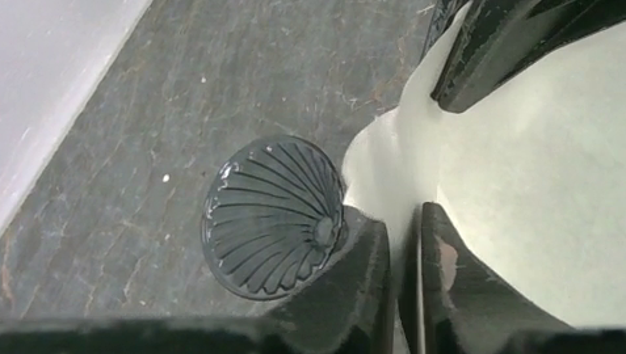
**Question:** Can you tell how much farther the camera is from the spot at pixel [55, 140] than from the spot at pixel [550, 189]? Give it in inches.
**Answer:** 19.4 inches.

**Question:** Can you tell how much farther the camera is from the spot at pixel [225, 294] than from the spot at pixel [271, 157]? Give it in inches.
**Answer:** 3.3 inches.

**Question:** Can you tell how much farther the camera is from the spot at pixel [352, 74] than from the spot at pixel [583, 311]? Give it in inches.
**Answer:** 13.2 inches.

